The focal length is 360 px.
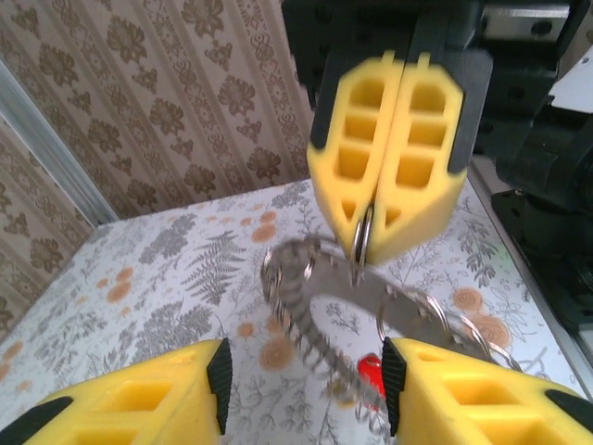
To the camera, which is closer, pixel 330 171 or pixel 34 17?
pixel 330 171

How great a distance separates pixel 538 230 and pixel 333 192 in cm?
32.0

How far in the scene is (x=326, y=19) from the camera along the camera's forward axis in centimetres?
13.3

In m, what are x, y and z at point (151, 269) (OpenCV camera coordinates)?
(-0.235, 0.073, 0.571)

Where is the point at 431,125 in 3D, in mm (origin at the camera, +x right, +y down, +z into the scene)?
(41, -30, 111)

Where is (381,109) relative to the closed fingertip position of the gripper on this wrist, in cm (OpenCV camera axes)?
(2.4, -7.0, 2.1)

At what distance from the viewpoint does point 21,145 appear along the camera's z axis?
66.9 cm

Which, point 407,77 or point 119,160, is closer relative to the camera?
point 407,77

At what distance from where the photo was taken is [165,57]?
0.592 m

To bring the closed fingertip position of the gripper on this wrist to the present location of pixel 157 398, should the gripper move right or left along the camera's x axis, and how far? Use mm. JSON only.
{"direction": "left", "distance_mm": 30}

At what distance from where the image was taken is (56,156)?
27.79 inches

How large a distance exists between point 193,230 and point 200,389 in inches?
22.87

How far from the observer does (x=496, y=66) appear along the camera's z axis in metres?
0.135

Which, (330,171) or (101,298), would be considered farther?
(101,298)

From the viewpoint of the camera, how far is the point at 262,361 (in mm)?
376

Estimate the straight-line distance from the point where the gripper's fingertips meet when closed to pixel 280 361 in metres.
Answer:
0.297

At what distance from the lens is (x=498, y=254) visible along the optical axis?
39.2 cm

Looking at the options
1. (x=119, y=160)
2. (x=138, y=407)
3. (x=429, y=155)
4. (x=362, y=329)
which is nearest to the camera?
(x=138, y=407)

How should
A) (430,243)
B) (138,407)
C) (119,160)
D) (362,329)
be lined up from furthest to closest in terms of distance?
(119,160) > (430,243) > (362,329) > (138,407)

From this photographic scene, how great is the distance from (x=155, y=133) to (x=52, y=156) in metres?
0.218

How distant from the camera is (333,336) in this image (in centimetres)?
37.5

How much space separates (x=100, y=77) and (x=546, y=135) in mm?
663

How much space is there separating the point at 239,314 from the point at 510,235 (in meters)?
0.326

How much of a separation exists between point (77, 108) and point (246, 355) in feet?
1.871

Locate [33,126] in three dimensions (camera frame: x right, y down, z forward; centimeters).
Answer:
(-49.9, -18.1, 67.0)

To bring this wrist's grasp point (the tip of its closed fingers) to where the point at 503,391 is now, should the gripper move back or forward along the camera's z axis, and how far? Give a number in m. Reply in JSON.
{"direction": "back", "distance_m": 0.029}

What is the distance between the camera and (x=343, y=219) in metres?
0.113
